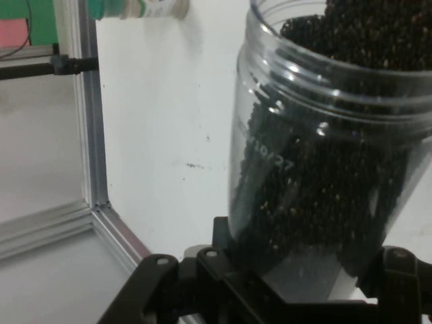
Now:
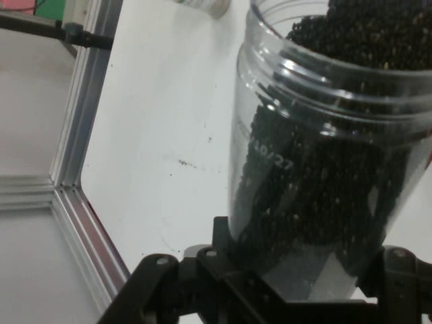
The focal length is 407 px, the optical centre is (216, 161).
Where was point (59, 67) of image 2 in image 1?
[67, 90]
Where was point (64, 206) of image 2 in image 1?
[104, 224]
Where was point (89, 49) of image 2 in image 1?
[82, 73]
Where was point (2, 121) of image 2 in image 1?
[28, 158]
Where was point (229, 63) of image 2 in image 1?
[204, 60]
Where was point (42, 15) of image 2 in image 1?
[39, 43]
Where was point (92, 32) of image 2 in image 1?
[80, 56]
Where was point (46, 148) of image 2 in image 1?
[75, 172]
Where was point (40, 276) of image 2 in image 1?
[99, 295]
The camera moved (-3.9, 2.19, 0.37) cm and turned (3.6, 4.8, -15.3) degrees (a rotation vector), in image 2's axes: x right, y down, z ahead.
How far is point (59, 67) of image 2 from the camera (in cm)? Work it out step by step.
Match in image 1: (67, 90)
Lens distortion: small
Without the rotation = (67, 90) rotated by (-3.6, -4.8, 15.3) degrees = (51, 72)
Parallax in x = 51 - 59 = -8 px, too small to triangulate
Depth by eye ~ 196.0 cm
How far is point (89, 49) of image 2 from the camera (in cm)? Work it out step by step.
Match in image 1: (82, 73)
Lens distortion: small
Without the rotation = (82, 73) rotated by (-3.6, -4.8, 15.3) degrees = (71, 60)
Parallax in x = 71 - 89 = -18 px
Pixels from centre = 71 - 216 = -145 px
Depth = (focal length * move right - pixels from centre * move ahead) / parallax = (407 * (-3.9) - (-145) * 0.37) / (-18) = (-1587.3 - (-53.65)) / (-18) = -1533.65 / (-18) = 85.2 cm
